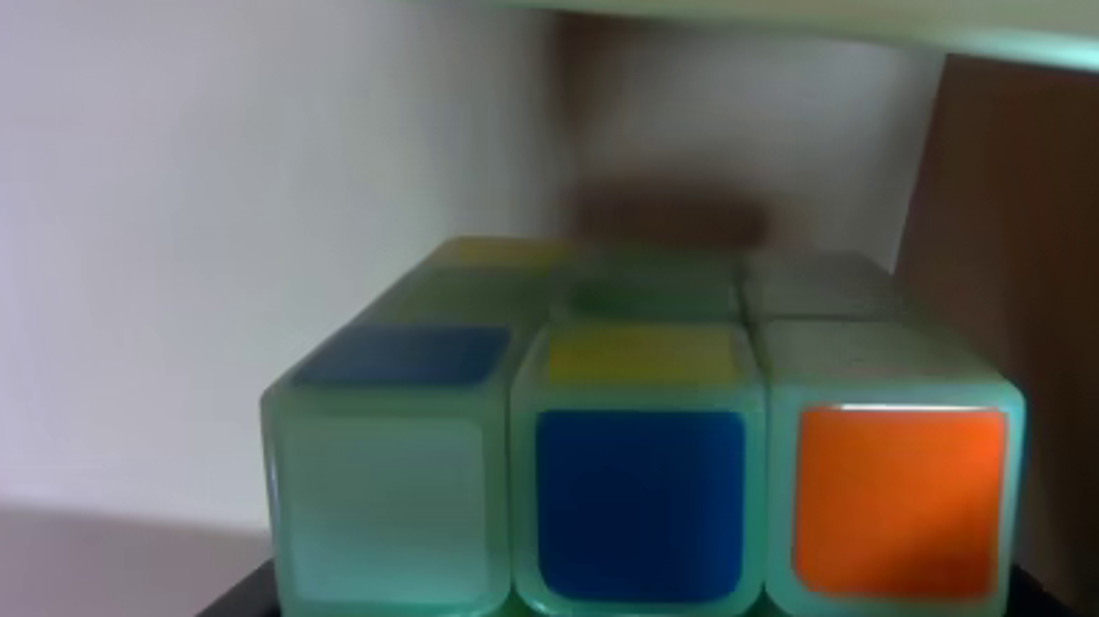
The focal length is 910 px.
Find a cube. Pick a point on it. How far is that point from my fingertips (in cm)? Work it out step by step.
Where the fingertips would meet: pixel (629, 574), depth: about 9.5 cm
Cube: pixel (635, 416), depth: about 6.3 cm
Forward = object depth - fingertip depth = 6.3 - 9.5 = -3.2 cm
Right of the fingertips: about 0.0 cm
Down from the fingertips: about -2.3 cm
Straight-line distance = sqrt(forward^2 + right^2 + down^2) = sqrt((-3.2)^2 + 0.0^2 + (-2.3)^2) = 3.9 cm
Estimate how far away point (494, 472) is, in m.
0.064
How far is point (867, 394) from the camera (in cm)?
6.2
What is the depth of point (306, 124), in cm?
15.1
